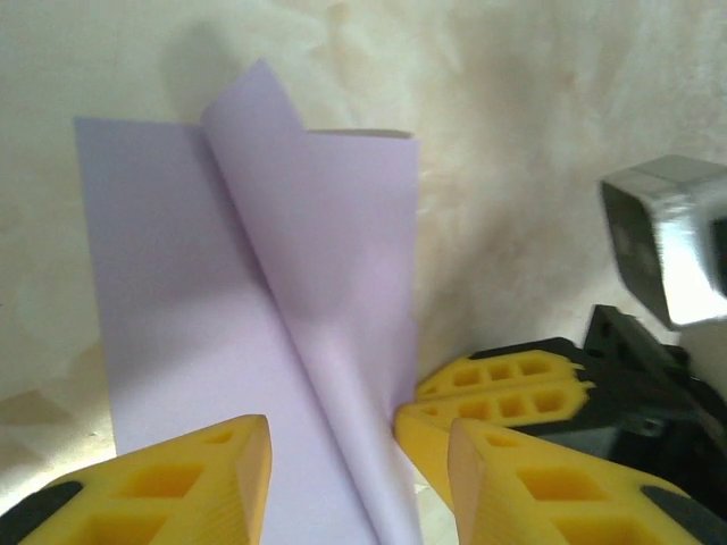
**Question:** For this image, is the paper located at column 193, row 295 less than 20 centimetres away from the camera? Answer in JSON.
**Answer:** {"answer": true}

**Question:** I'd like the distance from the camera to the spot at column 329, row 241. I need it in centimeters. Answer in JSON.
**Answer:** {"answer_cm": 13.1}

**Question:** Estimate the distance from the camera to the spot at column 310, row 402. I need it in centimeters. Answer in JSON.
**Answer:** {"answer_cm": 13.8}

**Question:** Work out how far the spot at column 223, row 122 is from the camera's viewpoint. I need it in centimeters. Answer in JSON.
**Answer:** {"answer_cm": 10.4}

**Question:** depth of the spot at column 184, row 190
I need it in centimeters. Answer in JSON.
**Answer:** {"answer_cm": 10.4}

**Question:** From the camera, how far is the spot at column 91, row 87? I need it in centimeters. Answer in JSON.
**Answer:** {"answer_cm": 8.9}

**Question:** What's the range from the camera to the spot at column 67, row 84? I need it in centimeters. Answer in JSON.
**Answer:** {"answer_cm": 8.6}

